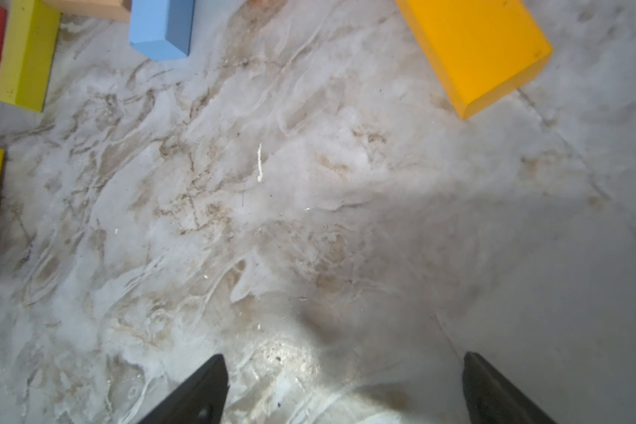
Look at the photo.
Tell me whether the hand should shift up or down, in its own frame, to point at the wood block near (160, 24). Move the gripper up.
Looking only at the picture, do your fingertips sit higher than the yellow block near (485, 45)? Nope.
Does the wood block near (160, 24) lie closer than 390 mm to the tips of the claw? yep
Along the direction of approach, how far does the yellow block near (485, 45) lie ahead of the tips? Looks like 41 mm.
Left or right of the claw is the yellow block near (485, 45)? I'd say right.
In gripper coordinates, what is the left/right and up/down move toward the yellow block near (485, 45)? Shift 47 mm right and 100 mm up.
